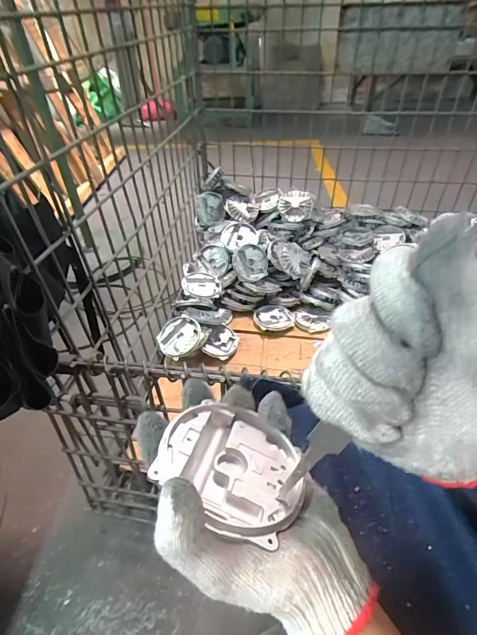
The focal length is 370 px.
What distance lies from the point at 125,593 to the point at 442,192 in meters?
1.365

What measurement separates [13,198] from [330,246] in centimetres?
92.9

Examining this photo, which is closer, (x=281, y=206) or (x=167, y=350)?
(x=167, y=350)

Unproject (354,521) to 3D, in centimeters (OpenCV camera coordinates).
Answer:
(10.3, 18.1, 32.5)

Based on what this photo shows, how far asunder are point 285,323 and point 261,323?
67mm

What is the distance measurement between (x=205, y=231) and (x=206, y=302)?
338 mm

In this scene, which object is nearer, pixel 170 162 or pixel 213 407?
pixel 213 407

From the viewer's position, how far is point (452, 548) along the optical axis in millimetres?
291

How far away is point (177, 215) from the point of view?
42.15 inches

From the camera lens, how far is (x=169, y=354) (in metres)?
0.907

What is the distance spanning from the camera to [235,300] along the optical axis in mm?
1075

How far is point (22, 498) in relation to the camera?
82.0cm

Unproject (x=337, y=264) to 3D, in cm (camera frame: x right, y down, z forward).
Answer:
(31.4, -16.8, 115.8)

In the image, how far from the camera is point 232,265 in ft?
3.544

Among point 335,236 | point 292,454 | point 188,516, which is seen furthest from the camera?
point 335,236

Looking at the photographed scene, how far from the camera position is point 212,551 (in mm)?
214

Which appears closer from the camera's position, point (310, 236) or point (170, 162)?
point (170, 162)

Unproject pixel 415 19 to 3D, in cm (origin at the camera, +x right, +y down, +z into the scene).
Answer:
(44.6, -75.4, 92.5)

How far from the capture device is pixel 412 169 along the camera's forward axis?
1.142 meters

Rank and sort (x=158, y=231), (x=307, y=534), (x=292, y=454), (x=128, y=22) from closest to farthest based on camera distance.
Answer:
(x=307, y=534), (x=292, y=454), (x=128, y=22), (x=158, y=231)

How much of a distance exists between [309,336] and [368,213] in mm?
496

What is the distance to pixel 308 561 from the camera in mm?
221

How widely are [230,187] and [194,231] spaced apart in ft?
0.704
